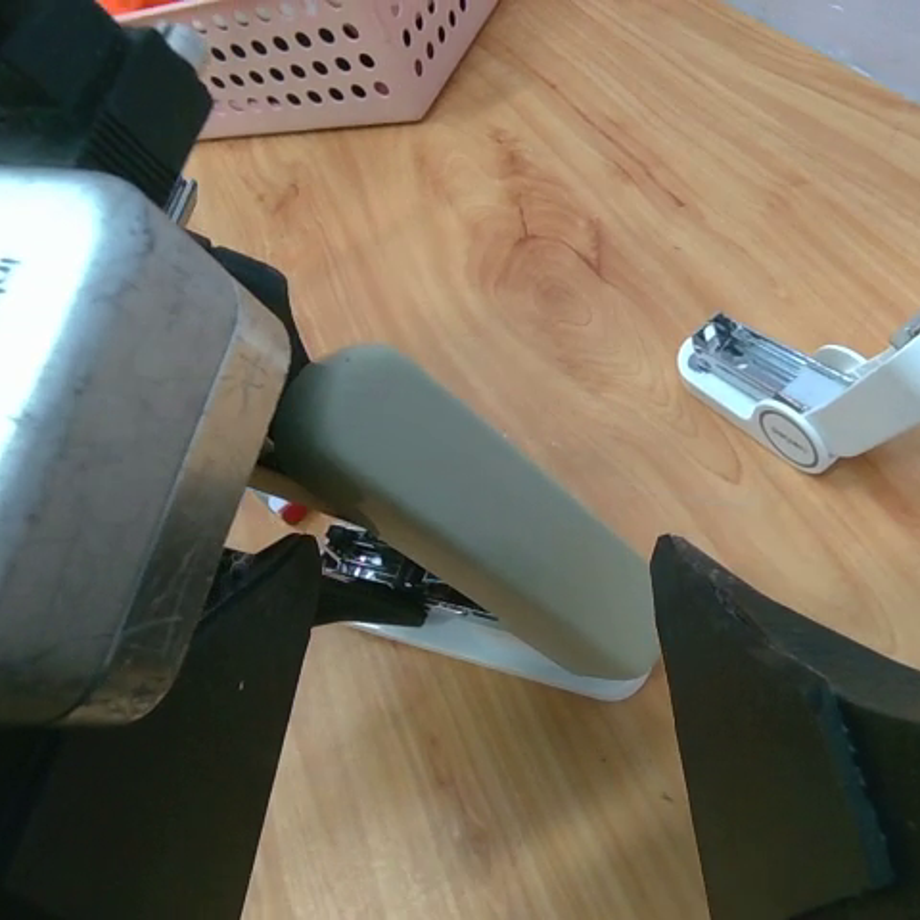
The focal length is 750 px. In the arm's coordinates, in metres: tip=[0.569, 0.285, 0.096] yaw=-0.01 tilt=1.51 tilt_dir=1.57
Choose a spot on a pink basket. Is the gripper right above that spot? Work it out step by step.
Pink basket: at (298, 66)
Where the gripper would land: (483, 553)
Error right in the image ≈ -0.117 m
Error up in the image ≈ 0.319 m
Image right, in the arm's axes = (cos(yaw), sin(yaw)) = (cos(-0.01), sin(-0.01)) = (1.000, -0.010)
Image up, in the arm's axes = (-sin(yaw), cos(yaw)) = (0.010, 1.000)
Move = error right × image right + error up × image up = -0.117 × (1.000, -0.010) + 0.319 × (0.010, 1.000) = (-0.114, 0.320) m
Goal = tip + move = (0.569, 0.285) + (-0.114, 0.320) = (0.455, 0.605) m
Distance to move = √((-0.114)² + 0.320²) = 0.340 m
Lined up (within 0.02 m)? 0.340 ≥ 0.02, so no
